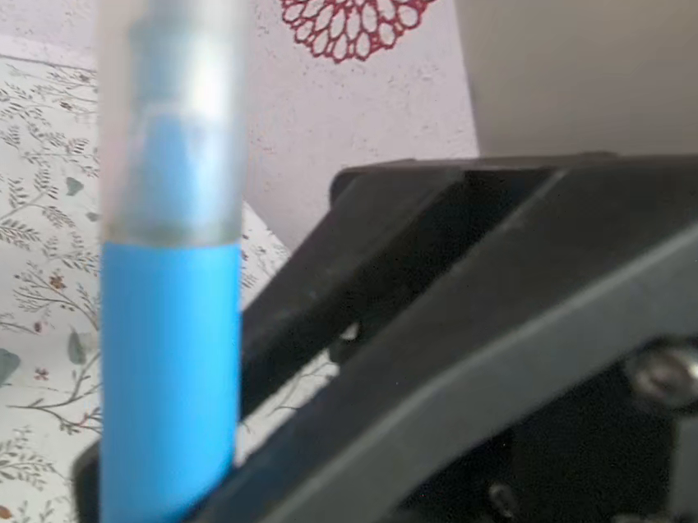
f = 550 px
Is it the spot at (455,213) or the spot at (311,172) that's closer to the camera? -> the spot at (455,213)
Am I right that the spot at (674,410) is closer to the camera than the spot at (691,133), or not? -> yes
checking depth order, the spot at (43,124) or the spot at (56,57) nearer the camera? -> the spot at (43,124)
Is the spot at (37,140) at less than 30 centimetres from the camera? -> no
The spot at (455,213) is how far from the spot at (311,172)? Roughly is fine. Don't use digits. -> sixty-seven centimetres
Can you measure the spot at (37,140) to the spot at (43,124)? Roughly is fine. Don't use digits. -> three centimetres
